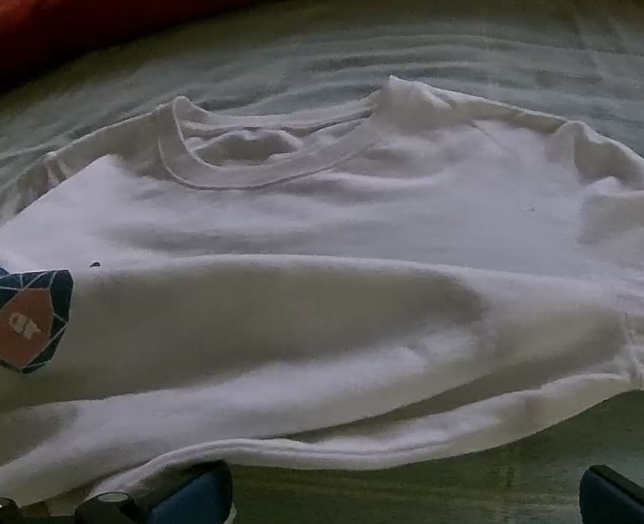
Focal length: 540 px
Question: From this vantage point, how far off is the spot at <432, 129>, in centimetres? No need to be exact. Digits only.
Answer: 29

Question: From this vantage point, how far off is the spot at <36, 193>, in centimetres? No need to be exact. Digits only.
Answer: 37

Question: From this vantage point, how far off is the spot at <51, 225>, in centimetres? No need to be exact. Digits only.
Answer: 31

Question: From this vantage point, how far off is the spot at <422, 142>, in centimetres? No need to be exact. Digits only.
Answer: 29

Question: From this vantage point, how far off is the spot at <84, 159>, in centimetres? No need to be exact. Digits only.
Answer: 38

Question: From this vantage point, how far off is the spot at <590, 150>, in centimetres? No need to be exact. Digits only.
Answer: 26

